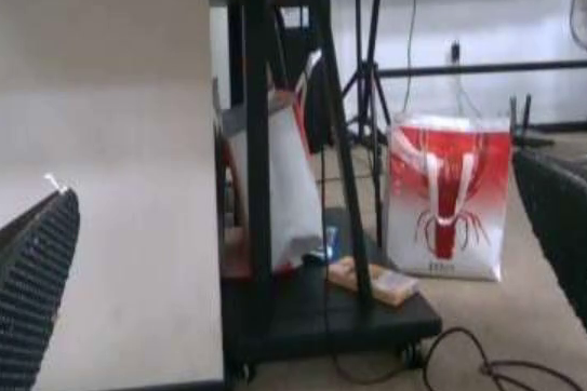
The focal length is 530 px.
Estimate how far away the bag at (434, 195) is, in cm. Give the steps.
Physical span ≈ 29.2 cm
Edges: (386, 192), (506, 200)
Span in pixels = √((506 − 386)² + (200 − 192)²) = 120 px
Distance from the camera = focal length × physical span ÷ span in pixels = 530 × 29.2 ÷ 120 = 129.0 cm
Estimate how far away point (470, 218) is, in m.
1.31
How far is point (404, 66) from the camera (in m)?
2.97
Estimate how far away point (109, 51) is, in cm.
79.6
